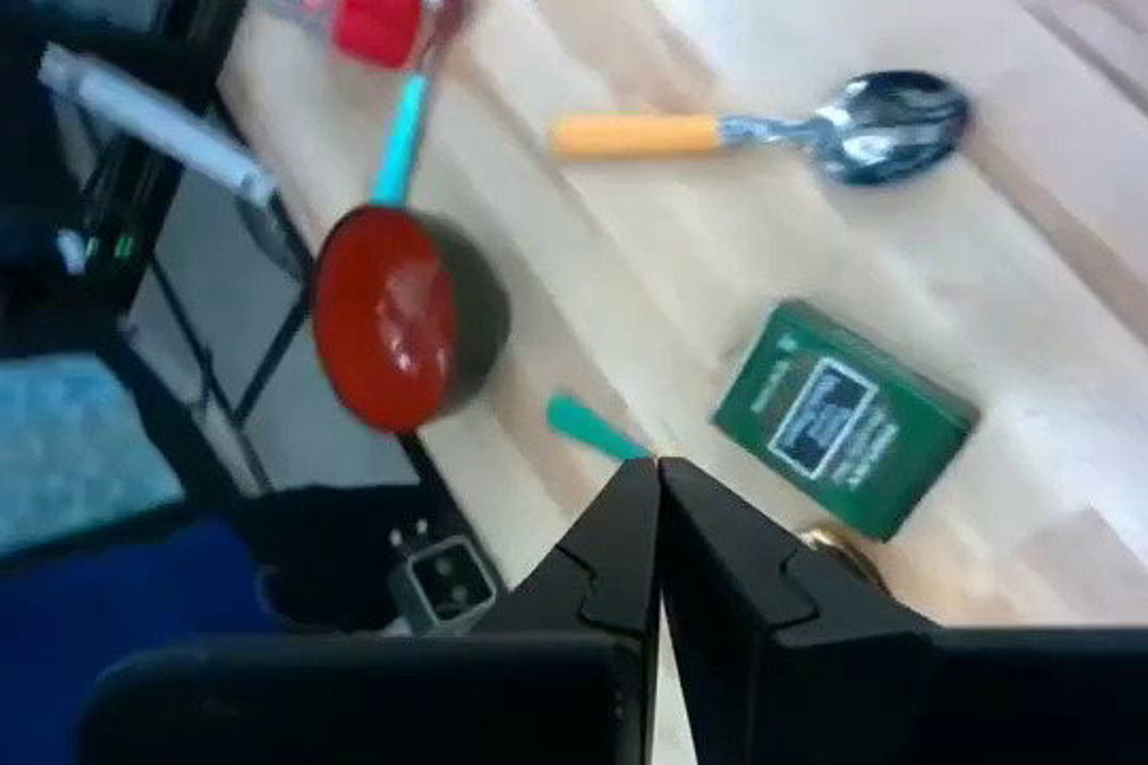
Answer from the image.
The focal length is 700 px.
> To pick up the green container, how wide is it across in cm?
About 7.7 centimeters.
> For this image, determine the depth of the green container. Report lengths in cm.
About 24.9 centimeters.
